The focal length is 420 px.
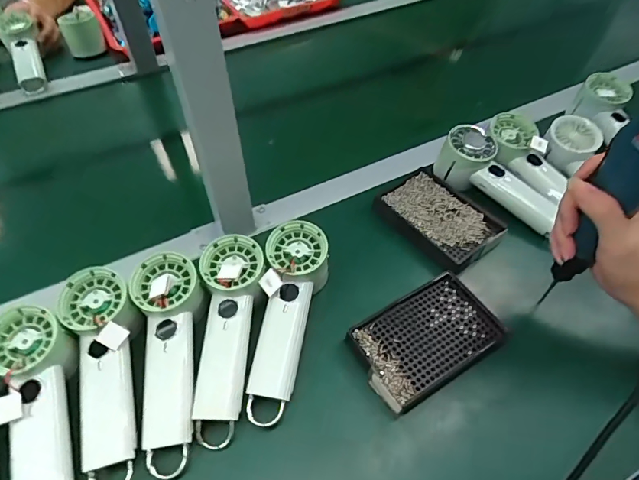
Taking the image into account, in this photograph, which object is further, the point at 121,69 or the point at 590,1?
the point at 590,1

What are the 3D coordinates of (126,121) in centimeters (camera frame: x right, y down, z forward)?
(-36.0, -22.1, 78.9)

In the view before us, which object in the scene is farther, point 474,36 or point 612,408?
point 474,36

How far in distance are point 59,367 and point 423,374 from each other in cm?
33.4

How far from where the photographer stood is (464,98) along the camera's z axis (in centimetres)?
143.2

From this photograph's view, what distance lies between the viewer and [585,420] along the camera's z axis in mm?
411

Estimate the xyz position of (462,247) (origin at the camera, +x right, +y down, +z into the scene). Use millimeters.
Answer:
(165, 8, 491)

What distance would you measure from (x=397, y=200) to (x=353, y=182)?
87mm

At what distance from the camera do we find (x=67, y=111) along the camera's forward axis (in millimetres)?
760

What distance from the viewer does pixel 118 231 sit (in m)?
0.818

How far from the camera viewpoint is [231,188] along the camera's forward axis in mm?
464

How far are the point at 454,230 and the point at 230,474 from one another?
0.350 meters

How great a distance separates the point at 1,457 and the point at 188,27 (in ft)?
1.252

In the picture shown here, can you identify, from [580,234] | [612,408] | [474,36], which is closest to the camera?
[580,234]

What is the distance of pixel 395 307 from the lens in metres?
0.446

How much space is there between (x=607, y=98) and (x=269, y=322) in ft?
1.765

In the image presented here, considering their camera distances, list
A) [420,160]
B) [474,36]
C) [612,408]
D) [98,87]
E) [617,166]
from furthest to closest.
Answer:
[474,36], [98,87], [420,160], [612,408], [617,166]

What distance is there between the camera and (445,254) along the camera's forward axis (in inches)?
19.11

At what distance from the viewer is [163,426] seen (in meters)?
0.366

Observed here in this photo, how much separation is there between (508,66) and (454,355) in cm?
116.6

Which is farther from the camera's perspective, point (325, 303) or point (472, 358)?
point (325, 303)

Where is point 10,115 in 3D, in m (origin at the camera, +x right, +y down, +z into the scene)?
(-0.534, -0.215, 0.732)

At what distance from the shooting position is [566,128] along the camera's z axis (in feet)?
1.751
